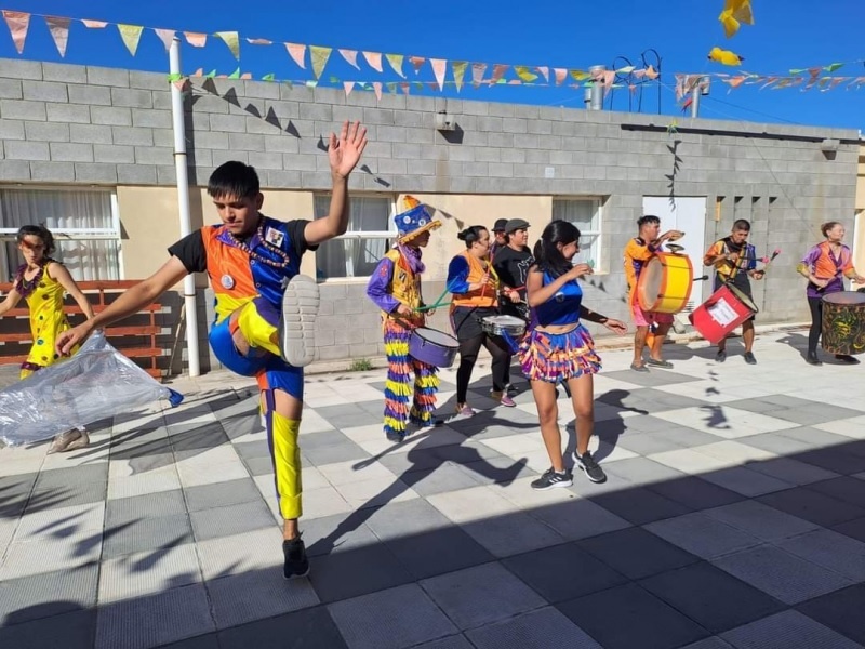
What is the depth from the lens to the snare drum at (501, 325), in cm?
531.6
